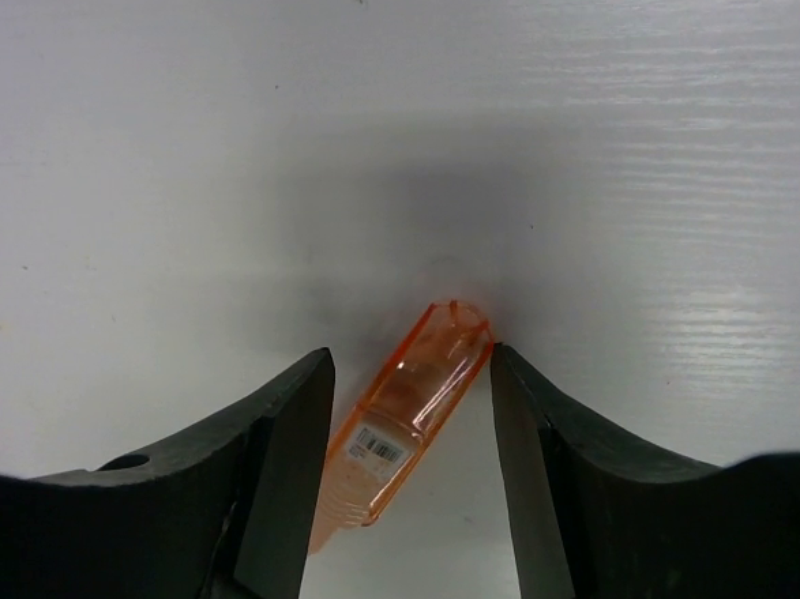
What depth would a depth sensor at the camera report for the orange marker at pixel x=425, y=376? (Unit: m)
Estimated at 0.150 m.
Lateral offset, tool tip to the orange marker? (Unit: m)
Probably 0.004 m to the right.
